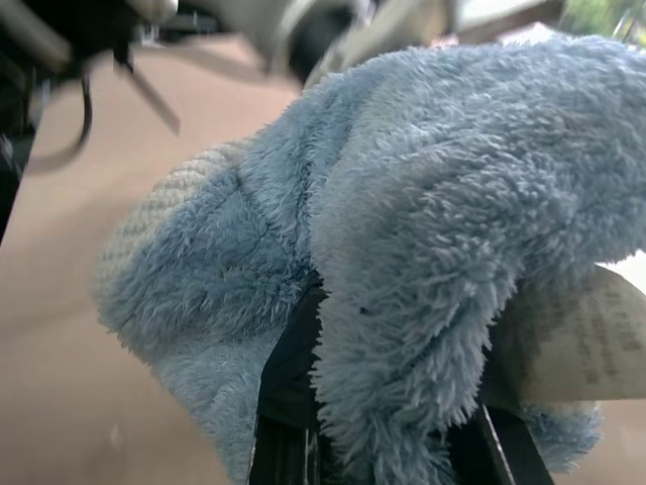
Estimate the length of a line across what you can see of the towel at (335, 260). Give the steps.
Physical size ≈ 9.8 cm
Opposite edges: (101, 260), (616, 260)
Size in the image = 616 - 101 = 515 px
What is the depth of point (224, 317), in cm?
8.6
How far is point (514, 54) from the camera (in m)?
0.07
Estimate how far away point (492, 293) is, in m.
0.05
